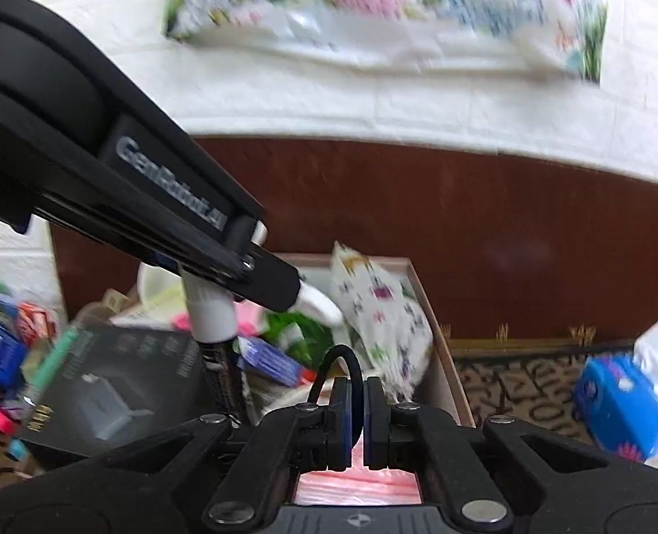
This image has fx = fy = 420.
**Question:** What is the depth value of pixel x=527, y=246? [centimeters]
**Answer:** 44.2 centimeters.

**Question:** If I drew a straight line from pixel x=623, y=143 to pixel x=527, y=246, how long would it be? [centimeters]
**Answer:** 19.7 centimeters.

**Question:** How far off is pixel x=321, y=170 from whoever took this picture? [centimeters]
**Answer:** 41.3 centimeters.

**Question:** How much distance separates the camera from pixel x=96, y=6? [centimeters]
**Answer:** 35.2 centimeters.

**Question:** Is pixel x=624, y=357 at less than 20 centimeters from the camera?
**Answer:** No.

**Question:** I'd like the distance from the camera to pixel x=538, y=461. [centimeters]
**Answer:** 6.4 centimeters.

